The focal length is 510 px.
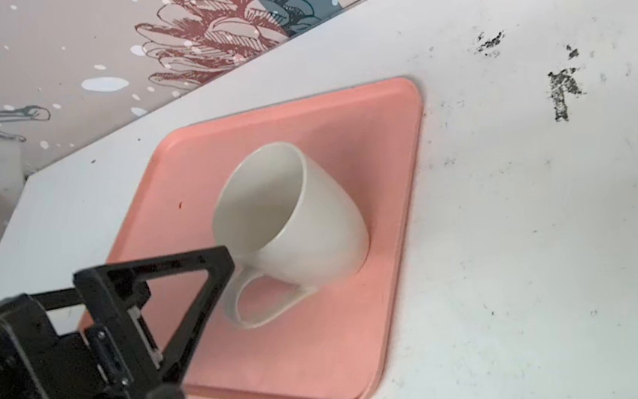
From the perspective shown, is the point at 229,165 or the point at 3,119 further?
the point at 3,119

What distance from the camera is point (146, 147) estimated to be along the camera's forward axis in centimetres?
73.4

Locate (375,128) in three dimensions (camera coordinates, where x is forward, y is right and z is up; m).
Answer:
(0.472, 0.055, 0.063)

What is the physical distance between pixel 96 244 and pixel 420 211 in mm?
452

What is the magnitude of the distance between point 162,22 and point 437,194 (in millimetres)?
463

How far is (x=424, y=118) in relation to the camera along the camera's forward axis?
0.44 metres

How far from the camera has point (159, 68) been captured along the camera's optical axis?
754 mm

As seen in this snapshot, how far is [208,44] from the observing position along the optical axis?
70.7cm

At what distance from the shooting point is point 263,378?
44.0 centimetres

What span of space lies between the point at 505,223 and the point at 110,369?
0.25 m

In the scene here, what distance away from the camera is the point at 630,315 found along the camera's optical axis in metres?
0.28

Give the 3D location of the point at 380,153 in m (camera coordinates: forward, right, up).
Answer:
(0.454, 0.057, 0.039)

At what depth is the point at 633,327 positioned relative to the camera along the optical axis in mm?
277

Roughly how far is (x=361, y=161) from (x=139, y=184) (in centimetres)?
32.3

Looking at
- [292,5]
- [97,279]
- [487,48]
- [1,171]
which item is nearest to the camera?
[97,279]

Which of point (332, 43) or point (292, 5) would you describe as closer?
point (332, 43)

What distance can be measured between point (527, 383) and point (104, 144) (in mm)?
688

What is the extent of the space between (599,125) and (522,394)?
178 mm

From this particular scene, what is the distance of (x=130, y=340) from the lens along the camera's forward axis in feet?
0.82

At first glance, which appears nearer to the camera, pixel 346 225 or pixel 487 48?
pixel 346 225

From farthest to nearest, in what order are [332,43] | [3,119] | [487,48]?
[3,119], [332,43], [487,48]

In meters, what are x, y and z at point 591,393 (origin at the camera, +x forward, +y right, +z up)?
(0.281, 0.156, -0.103)

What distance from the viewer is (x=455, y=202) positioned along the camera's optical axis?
0.39 metres
